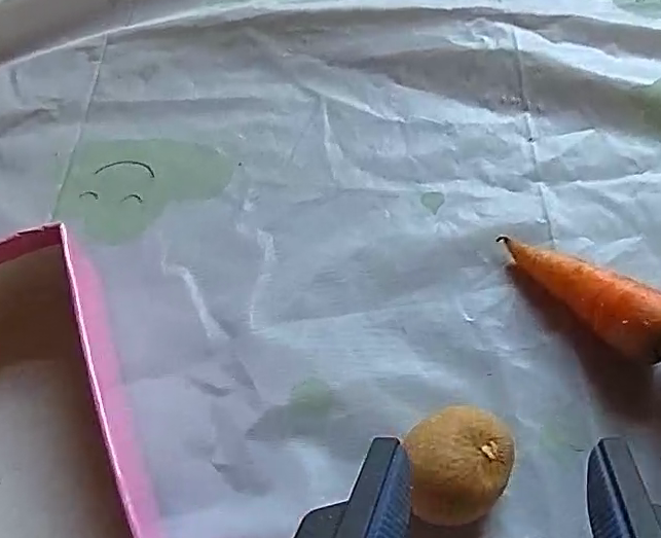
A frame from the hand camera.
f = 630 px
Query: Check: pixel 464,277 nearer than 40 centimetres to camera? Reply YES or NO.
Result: YES
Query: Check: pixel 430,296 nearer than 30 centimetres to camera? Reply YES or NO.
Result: YES
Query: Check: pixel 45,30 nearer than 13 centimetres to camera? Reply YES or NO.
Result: NO
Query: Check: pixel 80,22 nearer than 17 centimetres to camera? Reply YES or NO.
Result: NO
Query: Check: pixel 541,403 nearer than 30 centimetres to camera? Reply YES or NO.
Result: YES
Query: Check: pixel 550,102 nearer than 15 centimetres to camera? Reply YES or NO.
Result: NO
